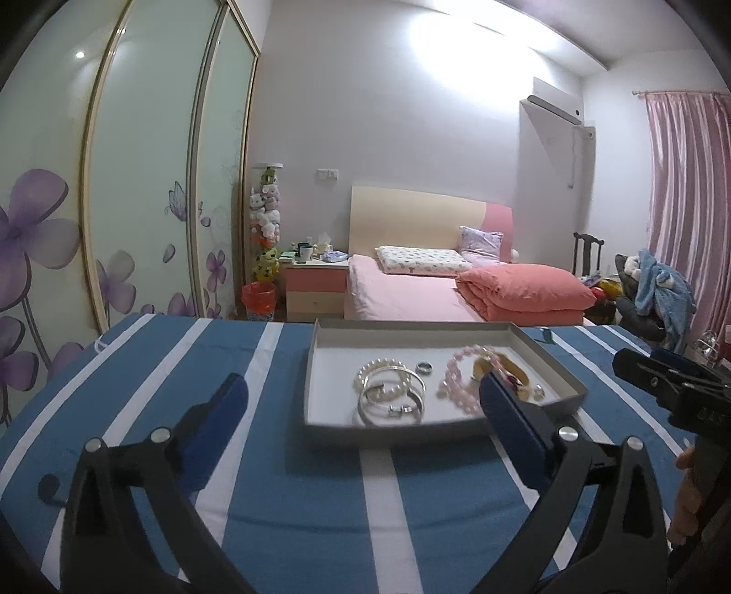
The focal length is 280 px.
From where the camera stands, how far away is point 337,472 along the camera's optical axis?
0.199 m

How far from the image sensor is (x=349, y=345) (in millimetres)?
397

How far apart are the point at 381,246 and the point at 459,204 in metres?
0.774

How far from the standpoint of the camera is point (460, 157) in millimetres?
2124

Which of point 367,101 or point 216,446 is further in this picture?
point 367,101

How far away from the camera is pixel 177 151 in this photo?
39.43 inches

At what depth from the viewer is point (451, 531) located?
5.66 inches

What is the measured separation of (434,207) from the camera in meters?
2.195

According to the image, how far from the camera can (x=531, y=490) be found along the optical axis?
0.168m

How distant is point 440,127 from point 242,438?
8.254 ft

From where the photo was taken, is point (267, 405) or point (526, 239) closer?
point (267, 405)

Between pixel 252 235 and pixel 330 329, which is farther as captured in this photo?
pixel 252 235

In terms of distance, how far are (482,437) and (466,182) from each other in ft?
7.903

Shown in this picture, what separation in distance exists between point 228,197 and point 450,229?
1.778 meters

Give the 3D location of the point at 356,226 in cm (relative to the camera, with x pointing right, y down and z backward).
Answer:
(-6.8, -56.5, -217.3)

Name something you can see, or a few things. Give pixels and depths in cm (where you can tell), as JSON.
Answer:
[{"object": "pearl bracelet", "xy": [381, 364]}, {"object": "red bin", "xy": [259, 299], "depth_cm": 186.6}, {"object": "striped cloth", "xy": [297, 525], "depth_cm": 14.6}, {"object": "bedside cabinet", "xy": [315, 288], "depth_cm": 200.7}, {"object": "shallow grey tray", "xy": [320, 417]}, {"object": "pink bed", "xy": [410, 293], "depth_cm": 157.5}]

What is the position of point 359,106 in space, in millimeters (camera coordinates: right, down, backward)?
(-44, -1554, -1902)

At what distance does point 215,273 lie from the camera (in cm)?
164.6
